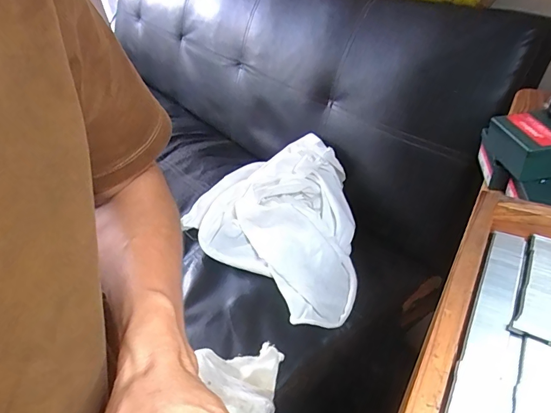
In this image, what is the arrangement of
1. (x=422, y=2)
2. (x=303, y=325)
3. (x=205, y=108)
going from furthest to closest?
(x=205, y=108)
(x=422, y=2)
(x=303, y=325)

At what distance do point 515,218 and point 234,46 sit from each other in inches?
45.02

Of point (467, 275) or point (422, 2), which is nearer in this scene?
point (467, 275)

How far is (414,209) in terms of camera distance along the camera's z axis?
0.88 metres

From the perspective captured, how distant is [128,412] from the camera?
0.718 feet

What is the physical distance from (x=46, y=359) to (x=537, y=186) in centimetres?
37.7

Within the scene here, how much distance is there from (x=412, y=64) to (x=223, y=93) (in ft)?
2.29

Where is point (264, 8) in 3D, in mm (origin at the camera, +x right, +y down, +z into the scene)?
(-27, -532, 1116)

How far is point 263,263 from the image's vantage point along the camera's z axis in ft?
2.58

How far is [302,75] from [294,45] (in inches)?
3.36

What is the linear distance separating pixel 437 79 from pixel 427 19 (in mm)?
120

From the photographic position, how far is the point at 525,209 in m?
0.25

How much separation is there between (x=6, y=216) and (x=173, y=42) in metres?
1.47

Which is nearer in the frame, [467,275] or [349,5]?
[467,275]

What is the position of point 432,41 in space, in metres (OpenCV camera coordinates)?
(0.278, -0.291, 0.712)

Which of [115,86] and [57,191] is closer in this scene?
[57,191]

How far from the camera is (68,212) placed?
25.8 centimetres

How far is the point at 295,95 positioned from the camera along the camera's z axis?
1006 millimetres

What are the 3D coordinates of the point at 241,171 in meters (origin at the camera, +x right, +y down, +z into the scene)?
(-0.080, -0.085, 1.013)

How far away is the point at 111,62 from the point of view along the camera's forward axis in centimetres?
30.6

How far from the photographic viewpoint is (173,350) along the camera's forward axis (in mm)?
263

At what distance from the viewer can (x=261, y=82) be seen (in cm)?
113.4

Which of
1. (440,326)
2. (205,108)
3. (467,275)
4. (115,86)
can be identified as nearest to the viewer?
(440,326)
